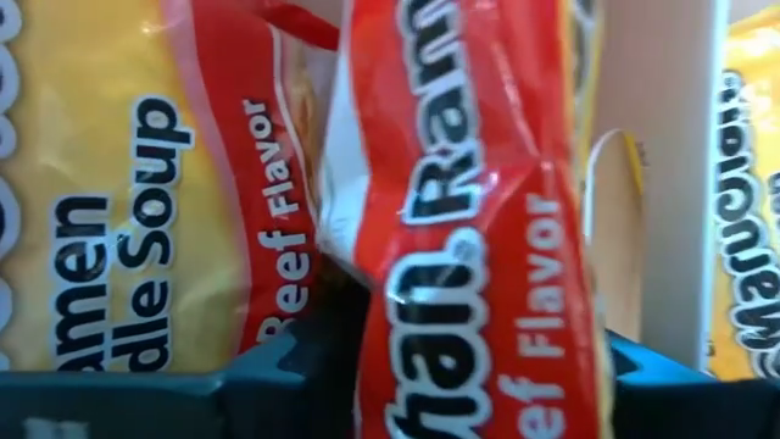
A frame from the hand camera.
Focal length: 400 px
Trimming the image from the top edge downward, which of the red-banded Maruchan packet at x=447, y=215 or the yellow packet at x=746, y=300 stays visible longer? Answer: the yellow packet
If I nudge the yellow packet at x=746, y=300 horizontally to decrease its separation from the gripper, does it move right or left? Answer: left
Would a depth camera at this viewpoint give the red-banded Maruchan packet at x=447, y=215 a greater depth reading than the yellow packet at x=746, y=300? Answer: no
